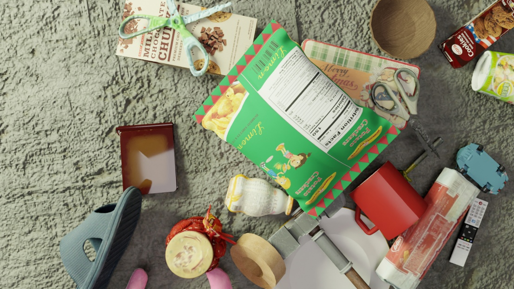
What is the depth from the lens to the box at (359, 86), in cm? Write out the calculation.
Opposite edges: (301, 44), (419, 75)
Real span across the view ≈ 20.5 cm
Span in the image = √((419 − 301)² + (75 − 44)²) = 122 px
Focal length ≈ 430 px
Depth = focal length × real span ÷ span in the image = 430 × 20.5 ÷ 122 = 72.3 cm
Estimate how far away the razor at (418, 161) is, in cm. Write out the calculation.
Opposite edges: (403, 176), (443, 141)
Real span across the view ≈ 9.3 cm
Span in the image = √((443 − 403)² + (176 − 141)²) = 53 px
Depth = focal length × real span ÷ span in the image = 430 × 9.3 ÷ 53 = 75.5 cm
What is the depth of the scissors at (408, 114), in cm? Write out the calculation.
Opposite edges: (405, 67), (428, 151)
Real span across the view ≈ 14.2 cm
Span in the image = √((428 − 405)² + (151 − 67)²) = 87 px
Depth = focal length × real span ÷ span in the image = 430 × 14.2 ÷ 87 = 70.2 cm
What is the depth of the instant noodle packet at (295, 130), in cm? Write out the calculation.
Opposite edges: (233, 66), (357, 176)
Real span across the view ≈ 25.1 cm
Span in the image = √((357 − 233)² + (176 − 66)²) = 166 px
Depth = focal length × real span ÷ span in the image = 430 × 25.1 ÷ 166 = 65.0 cm
